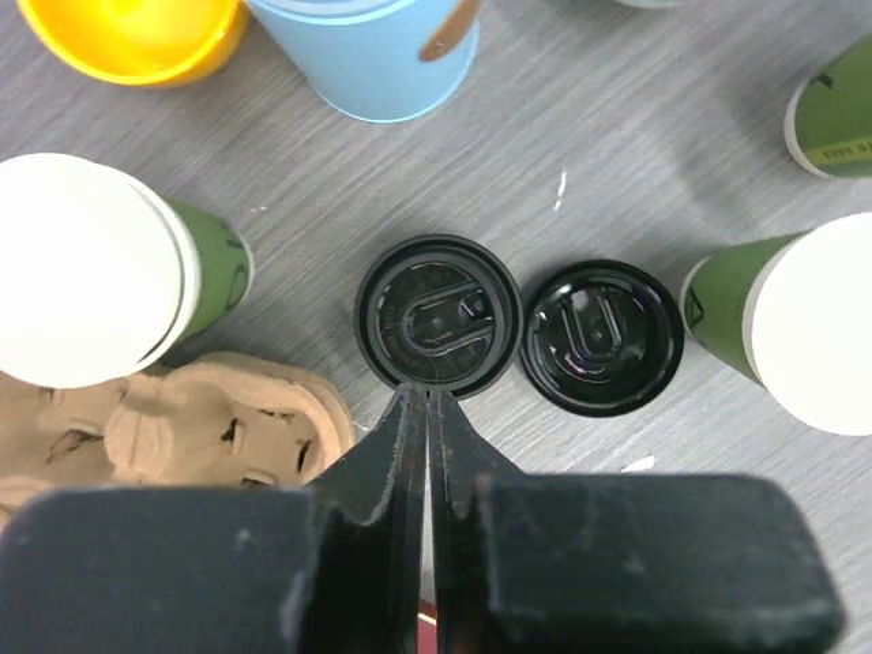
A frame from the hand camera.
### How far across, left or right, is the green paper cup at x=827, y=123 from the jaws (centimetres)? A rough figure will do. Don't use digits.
Right by twenty centimetres

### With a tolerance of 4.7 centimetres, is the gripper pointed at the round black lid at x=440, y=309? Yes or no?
No

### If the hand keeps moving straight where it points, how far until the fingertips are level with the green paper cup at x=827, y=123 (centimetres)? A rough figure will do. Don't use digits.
Sixteen centimetres

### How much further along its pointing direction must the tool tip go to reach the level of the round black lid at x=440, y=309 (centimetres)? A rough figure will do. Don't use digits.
Eleven centimetres

